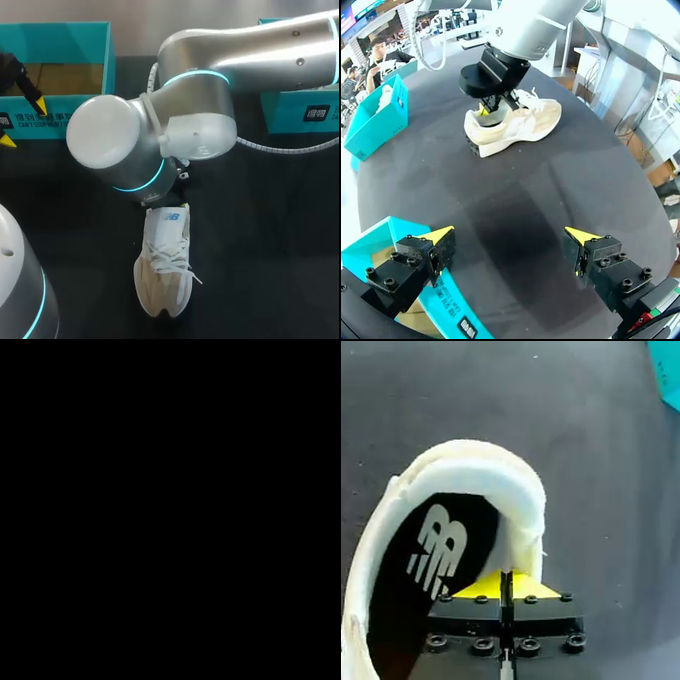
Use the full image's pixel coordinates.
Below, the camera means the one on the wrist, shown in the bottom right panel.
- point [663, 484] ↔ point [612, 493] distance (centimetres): 9.9
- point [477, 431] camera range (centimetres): 19.9
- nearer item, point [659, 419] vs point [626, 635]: point [626, 635]
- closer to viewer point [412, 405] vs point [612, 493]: point [412, 405]
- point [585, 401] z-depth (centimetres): 24.7
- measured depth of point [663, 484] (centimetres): 27.9
